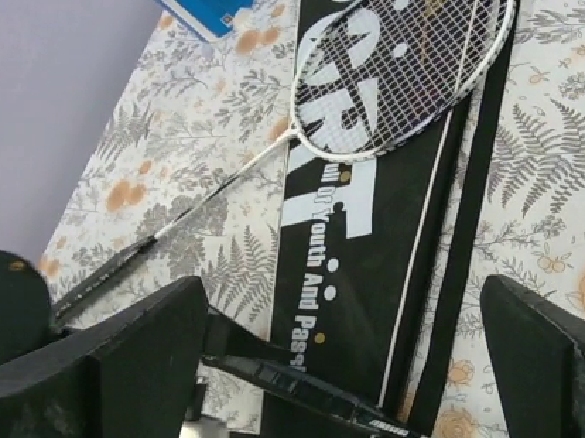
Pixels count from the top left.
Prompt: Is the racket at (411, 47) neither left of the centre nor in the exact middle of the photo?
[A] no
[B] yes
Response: B

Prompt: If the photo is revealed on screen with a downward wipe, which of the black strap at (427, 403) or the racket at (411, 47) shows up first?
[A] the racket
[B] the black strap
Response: A

